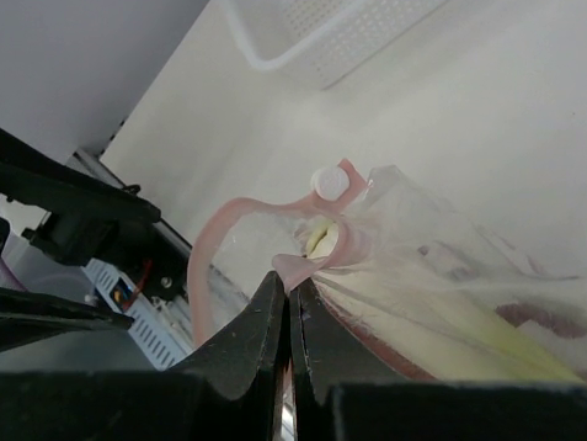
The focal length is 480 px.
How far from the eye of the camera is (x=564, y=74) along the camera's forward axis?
42.7cm

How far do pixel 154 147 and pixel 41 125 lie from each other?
221 millimetres

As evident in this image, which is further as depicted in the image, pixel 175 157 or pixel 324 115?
pixel 175 157

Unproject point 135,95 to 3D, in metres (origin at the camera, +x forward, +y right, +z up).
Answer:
(0.866, -0.284, 0.225)

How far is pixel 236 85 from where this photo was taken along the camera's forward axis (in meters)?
0.672

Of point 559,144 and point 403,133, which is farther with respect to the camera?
point 403,133

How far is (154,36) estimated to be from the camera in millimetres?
839

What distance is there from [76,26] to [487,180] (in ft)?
2.188

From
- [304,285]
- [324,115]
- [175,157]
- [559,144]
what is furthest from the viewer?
[175,157]

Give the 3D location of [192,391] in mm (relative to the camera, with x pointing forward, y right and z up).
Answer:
(33, -7, -12)

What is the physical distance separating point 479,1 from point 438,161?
191 mm

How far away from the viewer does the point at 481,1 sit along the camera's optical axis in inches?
19.81

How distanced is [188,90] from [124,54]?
0.600 feet

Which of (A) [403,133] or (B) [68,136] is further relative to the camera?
(B) [68,136]

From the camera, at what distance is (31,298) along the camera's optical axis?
167 millimetres

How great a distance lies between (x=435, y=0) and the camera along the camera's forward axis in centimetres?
51.2

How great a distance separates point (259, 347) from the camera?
86 millimetres

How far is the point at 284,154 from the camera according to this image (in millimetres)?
575

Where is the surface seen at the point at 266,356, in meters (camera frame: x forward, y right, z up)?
(0.083, -0.005, -0.023)

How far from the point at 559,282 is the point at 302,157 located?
0.985 feet

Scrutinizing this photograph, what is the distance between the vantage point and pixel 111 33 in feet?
2.599

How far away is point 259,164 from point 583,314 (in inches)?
14.98

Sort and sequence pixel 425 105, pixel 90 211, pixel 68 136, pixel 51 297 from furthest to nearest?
pixel 68 136, pixel 425 105, pixel 90 211, pixel 51 297
